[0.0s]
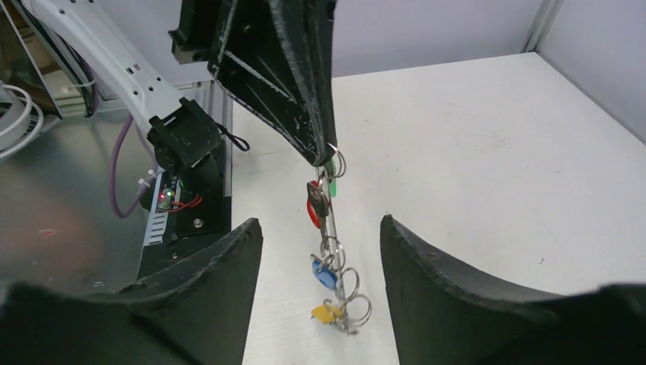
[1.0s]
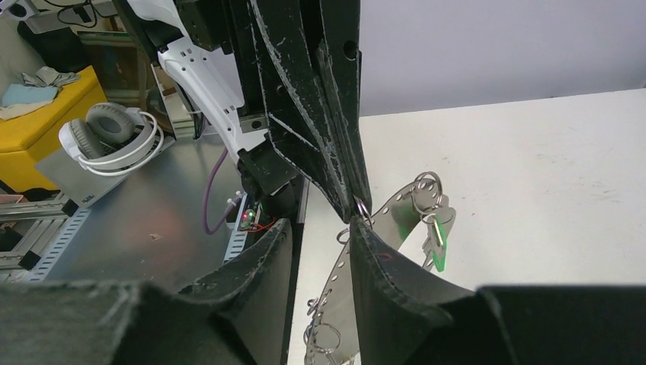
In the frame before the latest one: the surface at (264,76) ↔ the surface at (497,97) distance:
62.1 cm
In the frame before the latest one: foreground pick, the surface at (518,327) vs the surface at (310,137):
the surface at (518,327)
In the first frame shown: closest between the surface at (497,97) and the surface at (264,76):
the surface at (264,76)
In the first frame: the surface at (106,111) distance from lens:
68.7 cm
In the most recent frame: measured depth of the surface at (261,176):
49.3 cm
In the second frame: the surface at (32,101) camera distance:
209.3 cm
